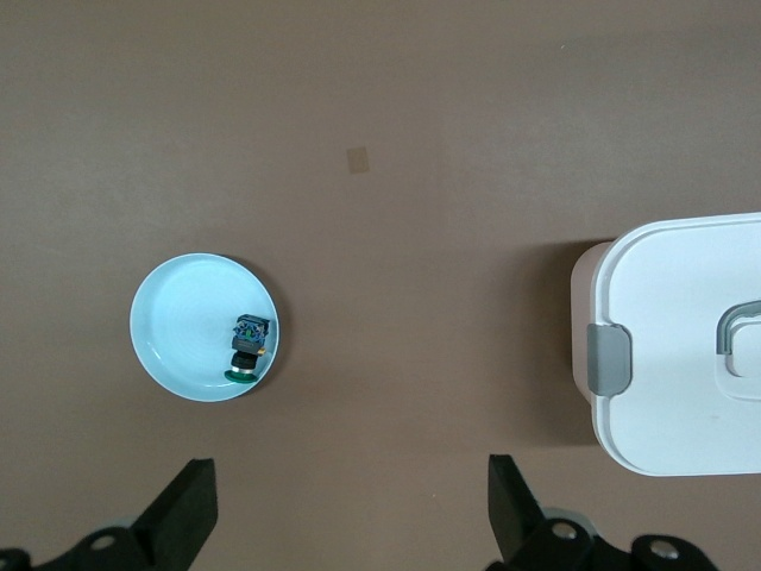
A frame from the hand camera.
the plate breadth: 7 in
distance from the plate at [180, 321] to the switch at [247, 347]: 4 in
